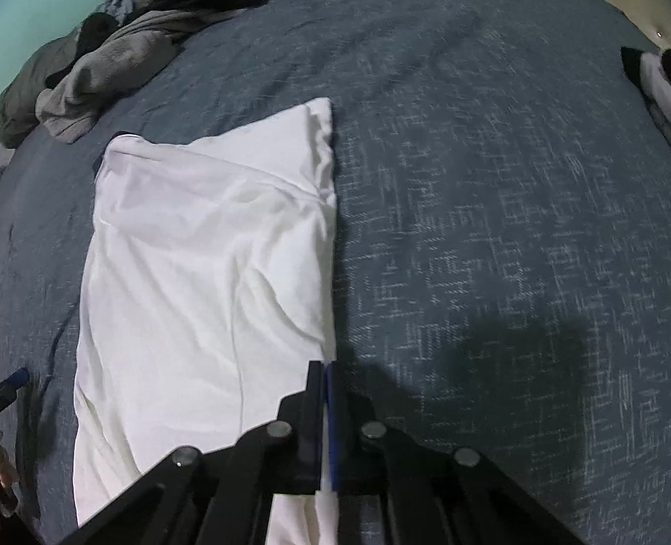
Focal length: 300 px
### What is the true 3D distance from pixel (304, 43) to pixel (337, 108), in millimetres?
156

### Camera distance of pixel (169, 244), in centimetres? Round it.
20

